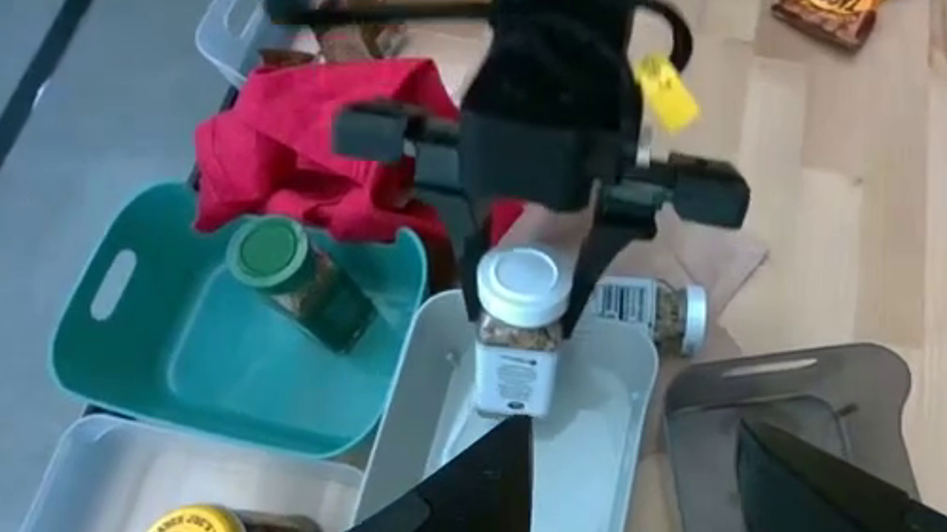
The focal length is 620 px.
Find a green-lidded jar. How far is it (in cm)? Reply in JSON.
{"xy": [279, 262], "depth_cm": 33.0}
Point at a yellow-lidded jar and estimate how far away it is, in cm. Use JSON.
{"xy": [199, 527], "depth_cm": 28.7}
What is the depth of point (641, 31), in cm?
51.2
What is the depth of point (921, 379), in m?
0.41
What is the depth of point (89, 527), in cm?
37.9
